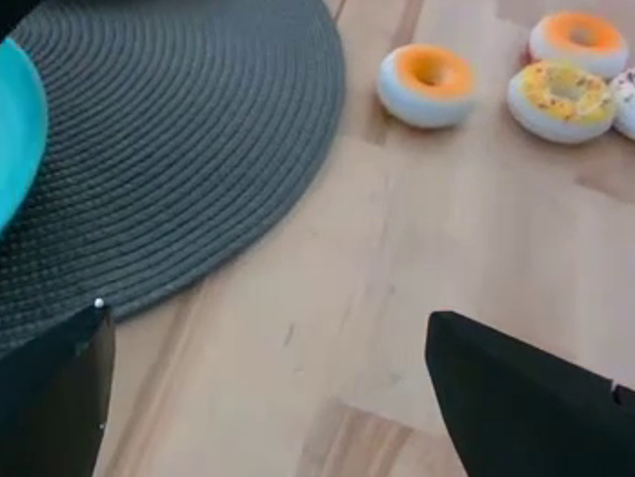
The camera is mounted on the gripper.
Input: Tell me the distance from the camera to the point at column 366, row 266. (Unit: inches) Leave out the unit.
Output: 9.5
Input: The point at column 255, row 131 or the point at column 419, row 370: which one is farther away from the camera?
Output: point at column 255, row 131
Input: What's the z-distance of the point at column 572, row 286 from the camera, in inches? Leave out the unit.
Output: 10.1
